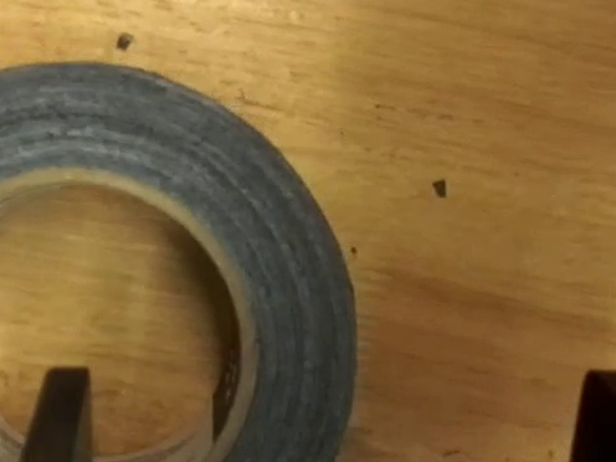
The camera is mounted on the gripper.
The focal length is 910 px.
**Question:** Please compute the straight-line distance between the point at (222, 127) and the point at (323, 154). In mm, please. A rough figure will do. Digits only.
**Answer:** 55

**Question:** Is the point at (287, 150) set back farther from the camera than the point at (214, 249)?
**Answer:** Yes.

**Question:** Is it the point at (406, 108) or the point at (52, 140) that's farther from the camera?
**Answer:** point at (406, 108)

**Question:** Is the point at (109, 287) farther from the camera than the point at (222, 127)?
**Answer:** Yes.

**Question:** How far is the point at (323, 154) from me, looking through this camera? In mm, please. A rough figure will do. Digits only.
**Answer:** 248

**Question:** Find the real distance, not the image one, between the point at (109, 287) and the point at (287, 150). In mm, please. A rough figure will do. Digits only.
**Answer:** 61

